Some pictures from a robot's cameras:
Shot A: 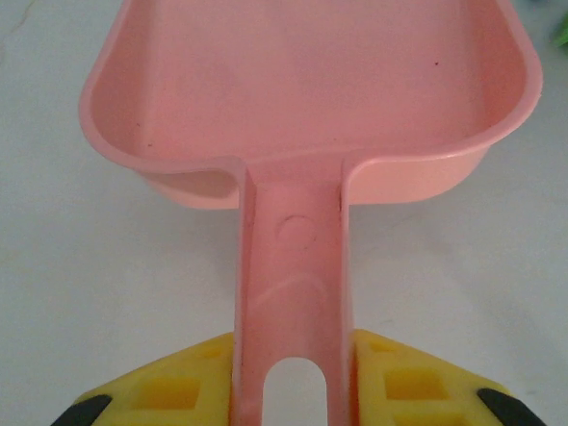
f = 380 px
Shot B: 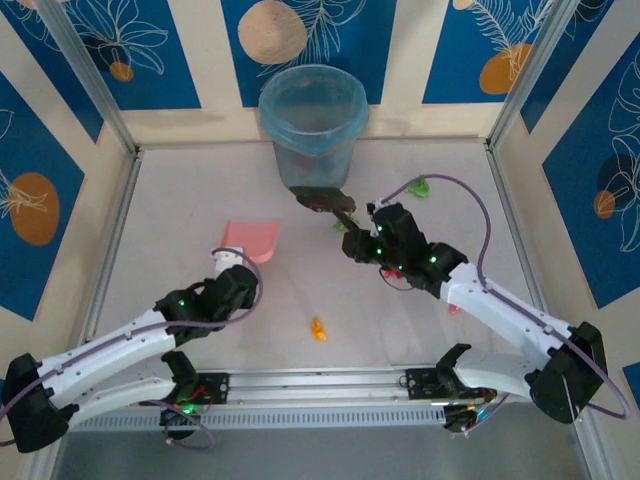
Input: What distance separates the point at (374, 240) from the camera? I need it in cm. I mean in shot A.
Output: 23.6 cm
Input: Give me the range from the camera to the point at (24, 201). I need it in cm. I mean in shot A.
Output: 24.4 cm
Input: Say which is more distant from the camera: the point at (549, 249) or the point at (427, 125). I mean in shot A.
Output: The point at (549, 249)
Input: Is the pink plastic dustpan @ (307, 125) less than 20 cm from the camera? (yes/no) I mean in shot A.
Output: Yes
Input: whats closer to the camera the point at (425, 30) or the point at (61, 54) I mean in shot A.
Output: The point at (425, 30)
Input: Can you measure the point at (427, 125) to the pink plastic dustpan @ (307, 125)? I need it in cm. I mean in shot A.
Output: 4.4 cm
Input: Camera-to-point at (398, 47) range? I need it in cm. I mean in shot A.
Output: 14.8 cm
